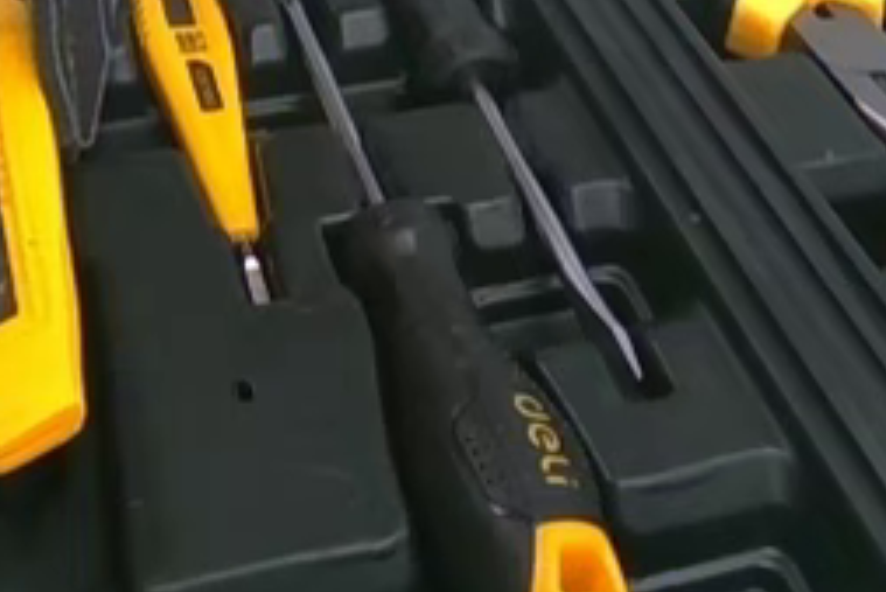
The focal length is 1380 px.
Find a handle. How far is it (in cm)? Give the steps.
Location: (499, 474)
Endpoints: (405, 472), (569, 422)
Size in pixels = √((569 - 405)² + (472 - 422)²) = 171 px
Physical size ≈ 2.5 cm
Distance from the camera = focal length × physical size / size in pixels = 1380 × 2.5 / 171 = 20.2 cm
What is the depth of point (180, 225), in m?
0.233
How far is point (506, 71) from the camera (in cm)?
26.6
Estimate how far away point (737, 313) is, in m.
0.215
